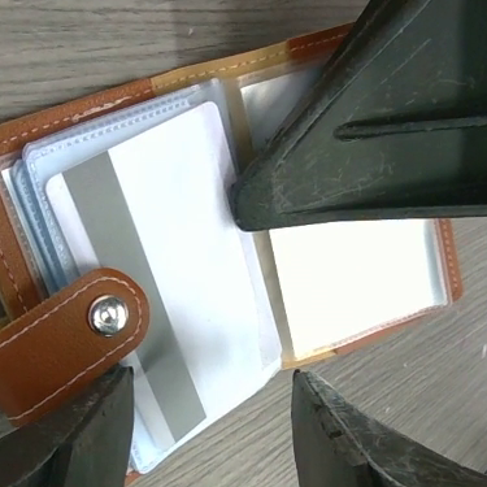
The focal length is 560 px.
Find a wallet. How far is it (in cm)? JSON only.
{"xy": [94, 183], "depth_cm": 13.3}
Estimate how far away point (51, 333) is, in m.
0.122
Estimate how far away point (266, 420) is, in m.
0.207
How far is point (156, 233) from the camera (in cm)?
14.5
